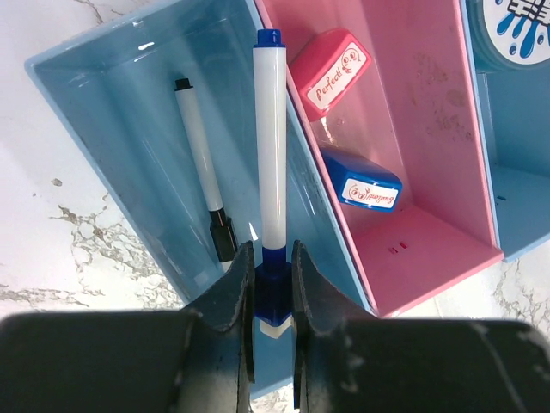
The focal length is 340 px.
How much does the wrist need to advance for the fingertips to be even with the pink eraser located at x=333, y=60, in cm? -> 5.5 cm
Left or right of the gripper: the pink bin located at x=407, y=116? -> right
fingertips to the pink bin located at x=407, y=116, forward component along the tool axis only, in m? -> 0.083 m
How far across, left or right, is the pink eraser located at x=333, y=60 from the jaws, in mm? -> right 24 mm
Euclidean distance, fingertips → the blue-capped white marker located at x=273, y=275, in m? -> 0.025 m
